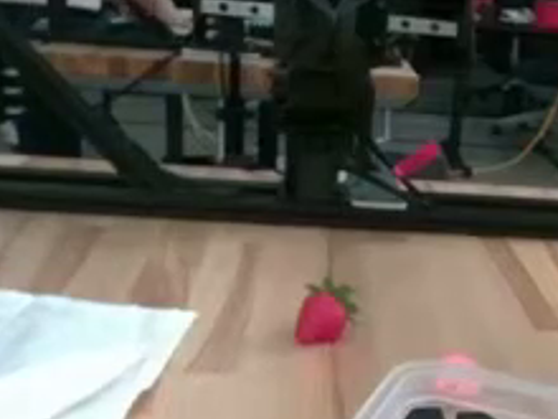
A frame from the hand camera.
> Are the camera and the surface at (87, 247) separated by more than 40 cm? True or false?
true
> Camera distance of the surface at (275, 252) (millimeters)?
It's 689 mm away.
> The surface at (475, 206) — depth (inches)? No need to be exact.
Its depth is about 31 in.
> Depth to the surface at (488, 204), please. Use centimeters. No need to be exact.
Maybe 80 cm.
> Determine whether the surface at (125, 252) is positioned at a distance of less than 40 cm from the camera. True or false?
false
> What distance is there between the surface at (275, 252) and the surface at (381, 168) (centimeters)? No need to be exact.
roughly 16 cm
